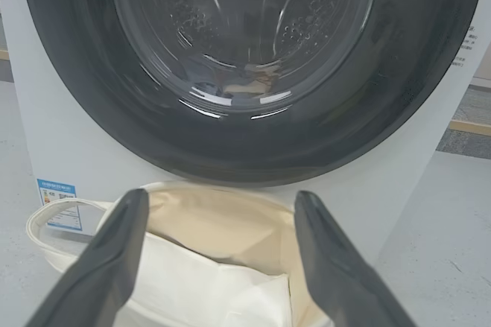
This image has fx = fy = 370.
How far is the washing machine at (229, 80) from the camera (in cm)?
48.7
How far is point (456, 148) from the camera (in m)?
1.201
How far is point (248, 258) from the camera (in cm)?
60.7
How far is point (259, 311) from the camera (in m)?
0.535
